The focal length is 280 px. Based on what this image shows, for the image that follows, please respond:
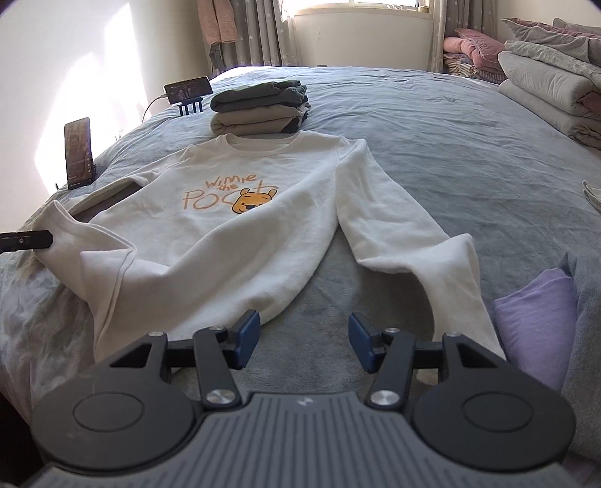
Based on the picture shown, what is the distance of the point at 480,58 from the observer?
1237mm

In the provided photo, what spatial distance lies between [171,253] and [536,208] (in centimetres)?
47.2

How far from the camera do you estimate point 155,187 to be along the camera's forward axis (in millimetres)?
374

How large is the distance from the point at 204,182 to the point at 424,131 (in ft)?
1.364

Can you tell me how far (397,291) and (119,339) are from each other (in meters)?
0.209

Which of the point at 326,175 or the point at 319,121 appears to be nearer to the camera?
the point at 326,175

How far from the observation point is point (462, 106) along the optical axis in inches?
25.60

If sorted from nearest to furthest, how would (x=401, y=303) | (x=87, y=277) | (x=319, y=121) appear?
(x=87, y=277)
(x=401, y=303)
(x=319, y=121)

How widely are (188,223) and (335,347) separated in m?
0.219

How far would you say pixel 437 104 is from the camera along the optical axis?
65.5 cm

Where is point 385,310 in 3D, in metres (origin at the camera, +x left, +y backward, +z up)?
(-0.063, -0.205, -0.046)

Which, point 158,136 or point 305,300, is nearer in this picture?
point 305,300

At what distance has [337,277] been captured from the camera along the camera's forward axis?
23.3 centimetres

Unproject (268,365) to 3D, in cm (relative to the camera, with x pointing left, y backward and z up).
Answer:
(2.4, -18.0, -7.9)

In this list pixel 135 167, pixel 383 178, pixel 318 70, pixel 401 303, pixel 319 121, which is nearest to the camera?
pixel 401 303

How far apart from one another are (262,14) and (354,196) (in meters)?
2.349

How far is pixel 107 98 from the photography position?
3.591 ft

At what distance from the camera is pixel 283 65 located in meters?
1.985

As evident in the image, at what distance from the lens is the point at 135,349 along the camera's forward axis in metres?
0.072

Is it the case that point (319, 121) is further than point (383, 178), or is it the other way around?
point (319, 121)

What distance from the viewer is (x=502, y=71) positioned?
4.057ft

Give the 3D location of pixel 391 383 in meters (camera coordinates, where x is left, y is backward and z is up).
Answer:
(-0.022, -0.061, -0.033)

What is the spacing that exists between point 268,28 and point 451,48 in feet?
4.835
